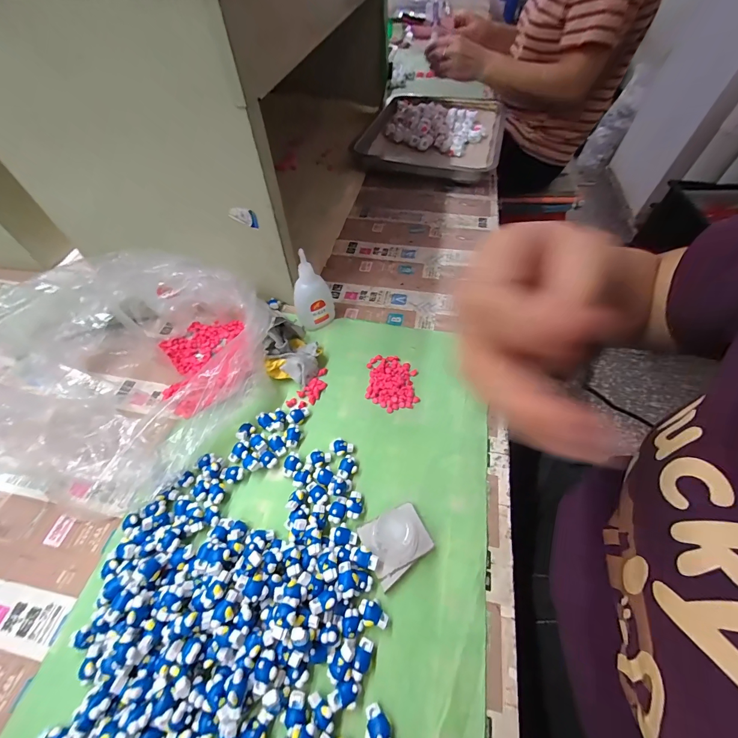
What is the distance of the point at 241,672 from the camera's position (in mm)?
211

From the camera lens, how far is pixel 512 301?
0.113 m

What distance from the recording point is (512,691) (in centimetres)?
21.8

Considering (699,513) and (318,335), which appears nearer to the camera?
(699,513)

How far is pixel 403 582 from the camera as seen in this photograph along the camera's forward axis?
0.826 feet

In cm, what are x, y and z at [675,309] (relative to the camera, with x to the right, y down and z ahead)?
(22.4, -4.4, 24.4)

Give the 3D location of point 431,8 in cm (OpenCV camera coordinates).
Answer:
(19.1, -109.5, 101.6)

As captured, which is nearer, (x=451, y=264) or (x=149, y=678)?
(x=149, y=678)

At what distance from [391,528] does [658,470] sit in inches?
6.42

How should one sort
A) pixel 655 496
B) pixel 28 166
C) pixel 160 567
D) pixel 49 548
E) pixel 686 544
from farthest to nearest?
pixel 28 166 > pixel 49 548 > pixel 160 567 > pixel 655 496 > pixel 686 544

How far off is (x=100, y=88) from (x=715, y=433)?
549 millimetres

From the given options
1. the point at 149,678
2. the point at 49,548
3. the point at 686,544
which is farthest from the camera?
the point at 49,548

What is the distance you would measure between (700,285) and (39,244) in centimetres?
72.3

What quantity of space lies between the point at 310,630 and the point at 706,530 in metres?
0.228

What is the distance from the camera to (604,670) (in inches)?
9.08

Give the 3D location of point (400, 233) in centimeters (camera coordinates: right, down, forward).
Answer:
(4.7, -20.3, 50.2)

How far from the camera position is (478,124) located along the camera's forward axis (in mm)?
624

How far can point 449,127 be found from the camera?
2.038ft

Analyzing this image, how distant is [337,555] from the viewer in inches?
10.02

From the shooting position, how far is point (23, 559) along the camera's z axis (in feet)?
0.896

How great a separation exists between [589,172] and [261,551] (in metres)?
1.707

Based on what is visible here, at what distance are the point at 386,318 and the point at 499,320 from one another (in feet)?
0.981

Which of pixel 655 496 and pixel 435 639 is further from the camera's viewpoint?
pixel 435 639
